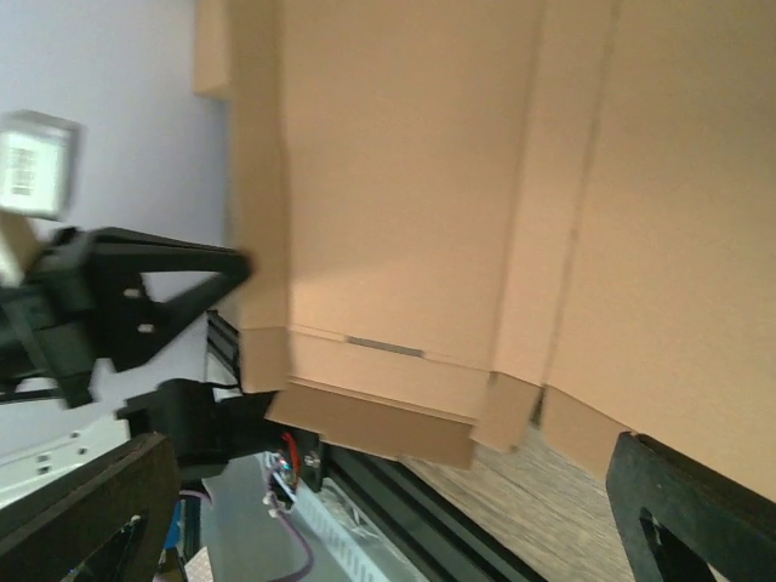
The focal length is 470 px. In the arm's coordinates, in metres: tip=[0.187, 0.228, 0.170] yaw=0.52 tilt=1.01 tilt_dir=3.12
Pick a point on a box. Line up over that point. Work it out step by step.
Box: pixel (502, 200)
Spot straight below the gripper: (714, 381)
Gap right in the picture ≈ -0.080 m
Gap up in the picture ≈ 0.082 m
Picture right, in the arm's axes = (cos(yaw), sin(yaw)) = (cos(0.52), sin(0.52)) = (0.868, 0.497)
Picture up, in the arm's axes = (-sin(yaw), cos(yaw)) = (-0.497, 0.868)
Move = gap right × picture right + gap up × picture up = -0.080 × (0.868, 0.497) + 0.082 × (-0.497, 0.868) = (-0.110, 0.031) m
New position = tip + move = (0.187, 0.228) + (-0.110, 0.031) = (0.077, 0.259) m
Distance to move = √((-0.110)² + 0.031²) = 0.114 m
Already lined up (within 0.02 m)? 0.114 ≥ 0.02, so no
